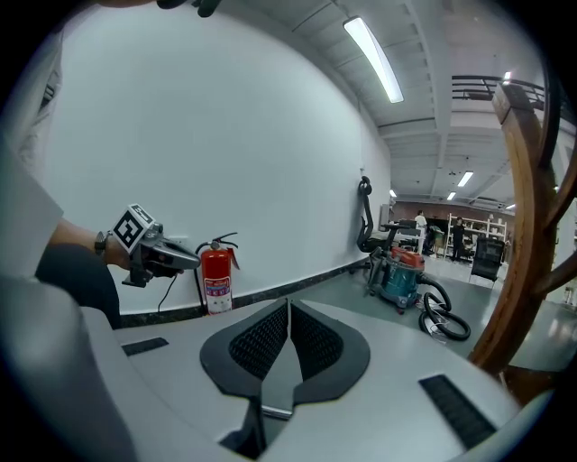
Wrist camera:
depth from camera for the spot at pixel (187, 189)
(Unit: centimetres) 51.0cm
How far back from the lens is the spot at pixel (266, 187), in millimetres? 769mm
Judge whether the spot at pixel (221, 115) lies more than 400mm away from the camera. Yes
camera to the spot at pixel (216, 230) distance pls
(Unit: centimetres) 62.5cm
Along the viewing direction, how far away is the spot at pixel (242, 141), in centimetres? 62.7cm
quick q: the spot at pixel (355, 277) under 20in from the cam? No
